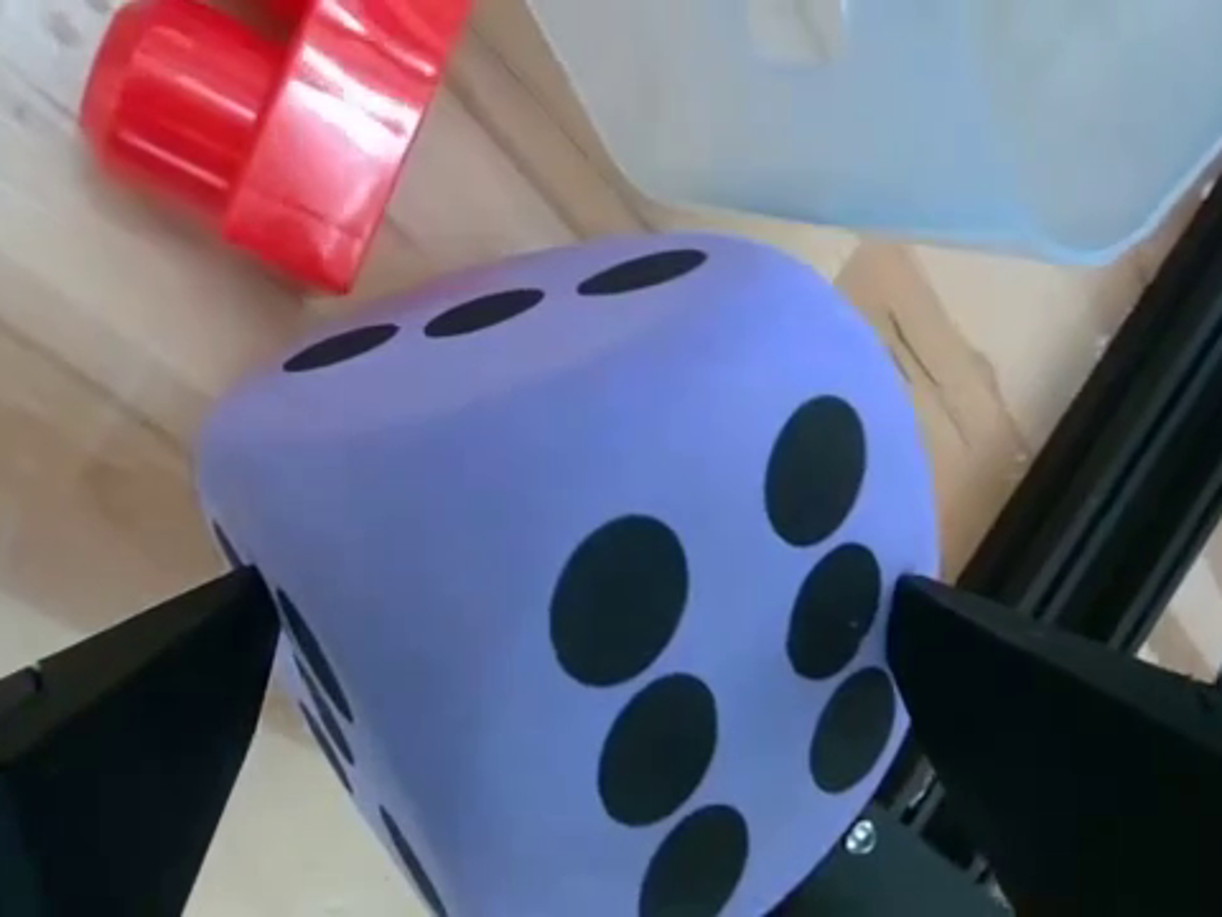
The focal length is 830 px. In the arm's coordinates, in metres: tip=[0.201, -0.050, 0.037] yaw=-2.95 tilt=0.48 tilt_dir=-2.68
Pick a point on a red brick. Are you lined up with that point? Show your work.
Red brick: pixel (266, 115)
Going straight down, the gripper lands at: (587, 602)
Offset right in the image ≈ -0.033 m
Offset up in the image ≈ 0.061 m
Image right, in the arm's axes = (cos(yaw), sin(yaw)) = (cos(-2.95), sin(-2.95)) = (-0.982, -0.190)
Image up, in the arm's axes = (-sin(yaw), cos(yaw)) = (0.190, -0.982)
Move = offset right * image right + offset up * image up = -0.033 * (-0.982, -0.190) + 0.061 * (0.190, -0.982) = (0.044, -0.054) m
New position = tip + move = (0.201, -0.050) + (0.044, -0.054) = (0.245, -0.104) m
Length of the move = sqrt(0.044^2 + (-0.054)^2) = 0.070 m
Lined up (within 0.02 m)? 0.070 >= 0.02, so no
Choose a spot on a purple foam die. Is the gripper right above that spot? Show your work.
Purple foam die: pixel (558, 561)
Going straight down, the gripper lands at: (587, 602)
Offset right in the image ≈ -0.018 m
Offset up in the image ≈ 0.017 m
Image right, in the arm's axes = (cos(yaw), sin(yaw)) = (cos(-2.95), sin(-2.95)) = (-0.982, -0.190)
Image up, in the arm's axes = (-sin(yaw), cos(yaw)) = (0.190, -0.982)
Move = offset right * image right + offset up * image up = -0.018 * (-0.982, -0.190) + 0.017 * (0.190, -0.982) = (0.021, -0.013) m
New position = tip + move = (0.201, -0.050) + (0.021, -0.013) = (0.222, -0.063) m
Length of the move = sqrt(0.021^2 + (-0.013)^2) = 0.025 m
Lined up (within 0.02 m)? 0.025 >= 0.02, so no
